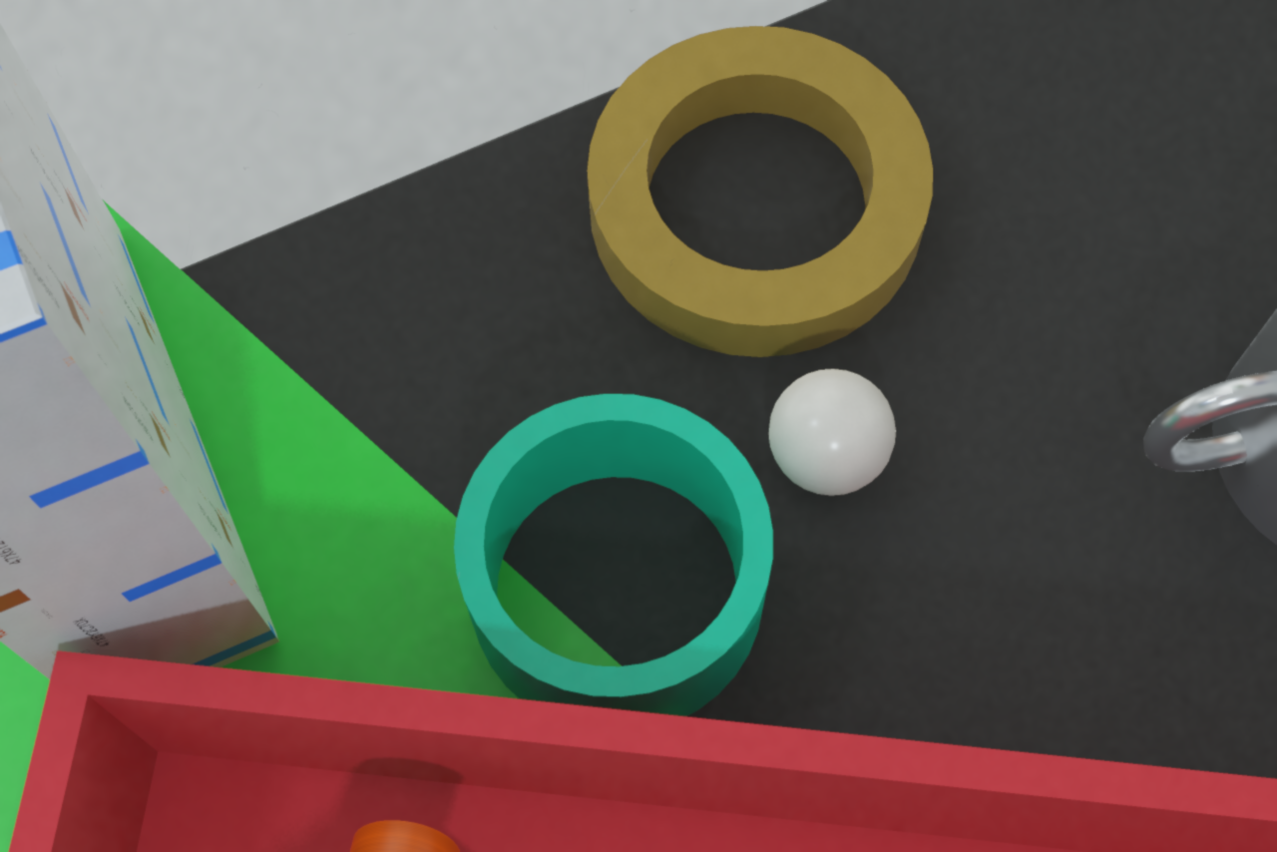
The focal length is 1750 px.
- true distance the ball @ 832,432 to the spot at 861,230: 3 in
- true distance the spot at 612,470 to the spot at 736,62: 6 in
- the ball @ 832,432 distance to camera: 21 in
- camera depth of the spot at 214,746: 20 in
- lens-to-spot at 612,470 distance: 22 in
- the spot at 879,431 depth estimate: 21 in
